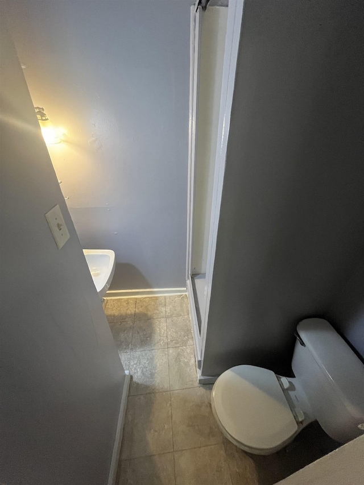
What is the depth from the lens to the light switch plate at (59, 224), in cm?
58.9
